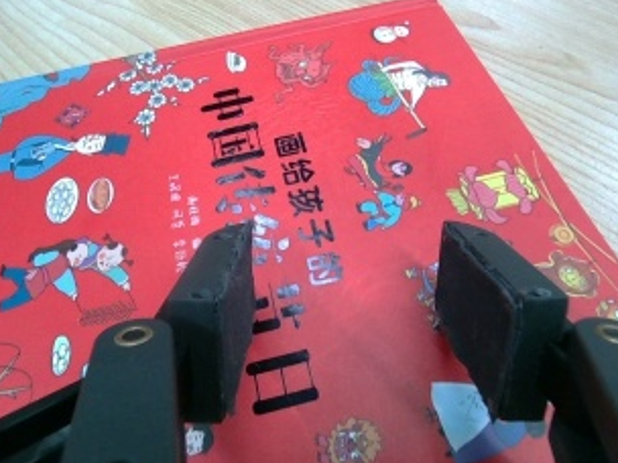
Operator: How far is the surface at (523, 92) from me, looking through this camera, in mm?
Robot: approximately 161 mm
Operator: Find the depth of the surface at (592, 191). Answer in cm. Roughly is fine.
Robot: approximately 14 cm
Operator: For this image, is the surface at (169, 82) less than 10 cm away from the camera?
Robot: no
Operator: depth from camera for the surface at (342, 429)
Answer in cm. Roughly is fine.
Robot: approximately 10 cm
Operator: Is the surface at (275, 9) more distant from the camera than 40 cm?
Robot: no
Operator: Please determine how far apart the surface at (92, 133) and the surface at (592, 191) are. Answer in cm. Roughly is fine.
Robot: approximately 16 cm
